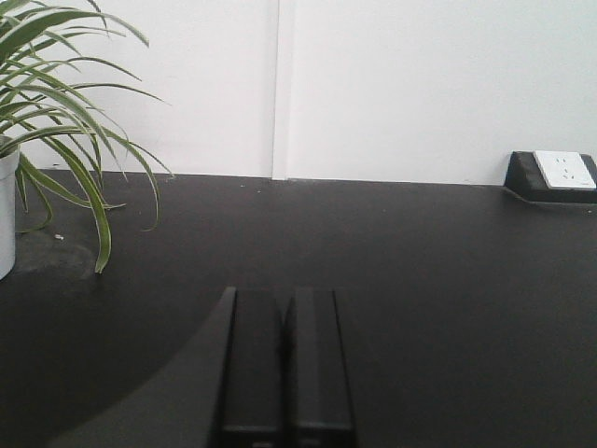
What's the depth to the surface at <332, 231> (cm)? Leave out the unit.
64
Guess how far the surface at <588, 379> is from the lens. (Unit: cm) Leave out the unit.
37
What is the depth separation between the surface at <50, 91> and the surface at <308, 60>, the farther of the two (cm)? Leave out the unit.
44
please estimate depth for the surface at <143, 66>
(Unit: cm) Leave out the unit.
78
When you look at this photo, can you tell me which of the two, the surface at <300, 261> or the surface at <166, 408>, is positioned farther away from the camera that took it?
surface at <300, 261>
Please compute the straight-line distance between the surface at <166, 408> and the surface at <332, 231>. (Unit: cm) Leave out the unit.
57
